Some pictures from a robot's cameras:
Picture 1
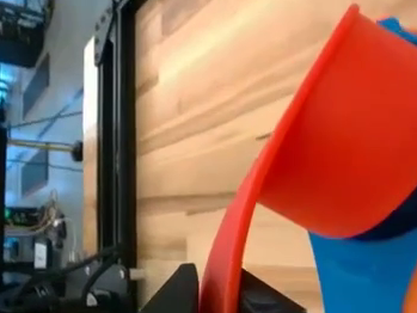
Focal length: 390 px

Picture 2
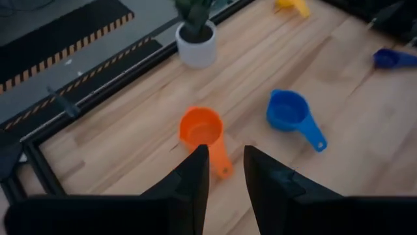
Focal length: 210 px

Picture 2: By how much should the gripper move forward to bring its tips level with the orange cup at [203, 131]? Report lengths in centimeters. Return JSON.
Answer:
{"result_cm": 29.8}
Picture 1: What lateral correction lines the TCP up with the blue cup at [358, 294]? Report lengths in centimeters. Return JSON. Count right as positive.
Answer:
{"right_cm": 5.8}
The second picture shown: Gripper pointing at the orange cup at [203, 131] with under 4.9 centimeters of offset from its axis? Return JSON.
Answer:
{"result": false}
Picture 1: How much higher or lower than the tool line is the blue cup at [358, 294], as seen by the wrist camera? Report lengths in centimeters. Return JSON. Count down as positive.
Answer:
{"down_cm": 2.4}
